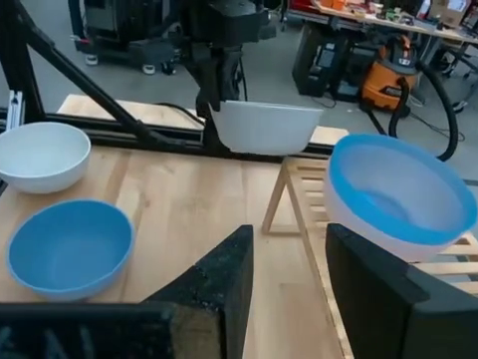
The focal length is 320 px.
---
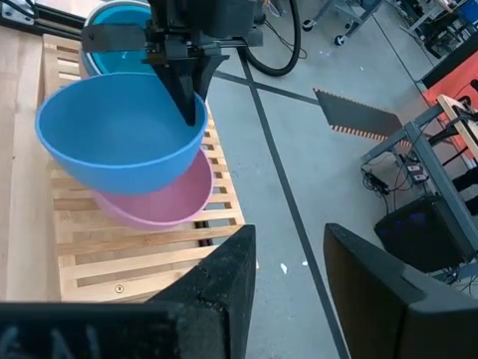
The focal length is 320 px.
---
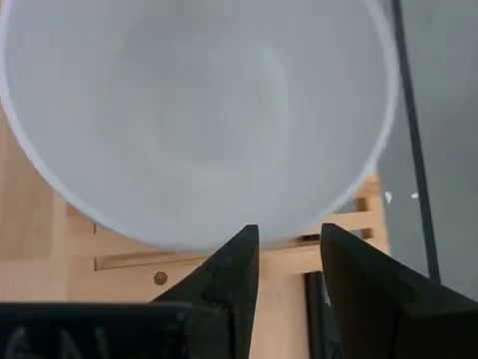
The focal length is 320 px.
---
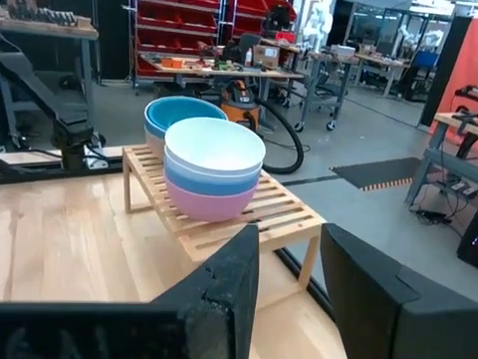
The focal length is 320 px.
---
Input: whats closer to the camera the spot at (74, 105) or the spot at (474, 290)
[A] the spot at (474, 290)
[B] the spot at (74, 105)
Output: [A] the spot at (474, 290)
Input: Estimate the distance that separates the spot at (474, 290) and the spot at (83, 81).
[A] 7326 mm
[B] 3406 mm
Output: [B] 3406 mm
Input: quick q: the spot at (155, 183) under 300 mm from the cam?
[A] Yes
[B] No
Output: [B] No
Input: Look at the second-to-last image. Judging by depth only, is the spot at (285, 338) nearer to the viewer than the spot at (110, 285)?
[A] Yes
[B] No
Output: [B] No
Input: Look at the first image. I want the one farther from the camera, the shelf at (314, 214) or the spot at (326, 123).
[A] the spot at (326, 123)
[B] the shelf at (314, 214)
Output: [A] the spot at (326, 123)
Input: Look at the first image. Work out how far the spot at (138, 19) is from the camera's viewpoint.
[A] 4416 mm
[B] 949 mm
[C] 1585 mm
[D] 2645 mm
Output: [D] 2645 mm
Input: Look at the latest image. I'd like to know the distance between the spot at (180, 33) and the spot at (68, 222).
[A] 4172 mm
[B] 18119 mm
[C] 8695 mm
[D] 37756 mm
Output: [A] 4172 mm
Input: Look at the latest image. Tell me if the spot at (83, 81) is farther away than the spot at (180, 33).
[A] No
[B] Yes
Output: [A] No
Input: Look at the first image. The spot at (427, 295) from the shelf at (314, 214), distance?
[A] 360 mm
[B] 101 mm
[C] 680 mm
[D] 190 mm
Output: [A] 360 mm
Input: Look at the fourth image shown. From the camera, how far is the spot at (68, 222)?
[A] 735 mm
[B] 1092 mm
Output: [A] 735 mm
